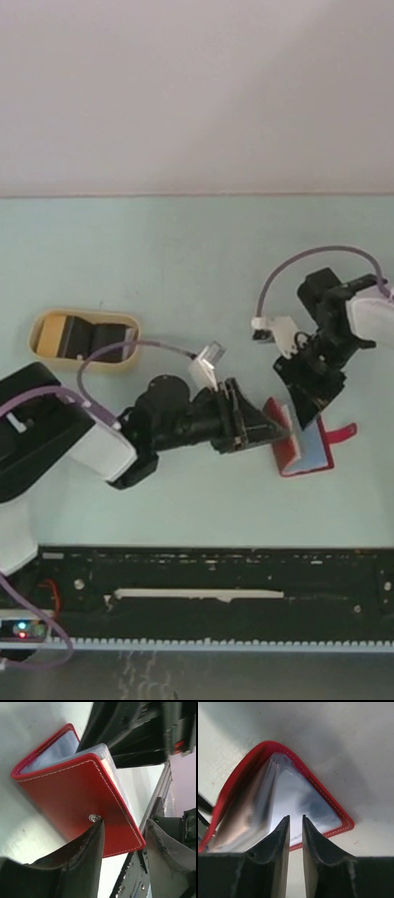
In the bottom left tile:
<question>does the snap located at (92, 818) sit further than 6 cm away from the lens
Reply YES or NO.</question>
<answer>YES</answer>
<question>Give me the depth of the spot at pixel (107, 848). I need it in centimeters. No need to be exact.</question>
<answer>17 cm</answer>
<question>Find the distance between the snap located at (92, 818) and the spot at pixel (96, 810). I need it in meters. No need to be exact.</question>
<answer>0.01 m</answer>
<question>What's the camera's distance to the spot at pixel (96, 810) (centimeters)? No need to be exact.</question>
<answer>14 cm</answer>
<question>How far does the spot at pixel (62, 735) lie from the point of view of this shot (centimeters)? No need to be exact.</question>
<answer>19 cm</answer>
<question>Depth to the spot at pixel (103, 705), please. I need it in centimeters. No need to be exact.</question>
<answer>13 cm</answer>
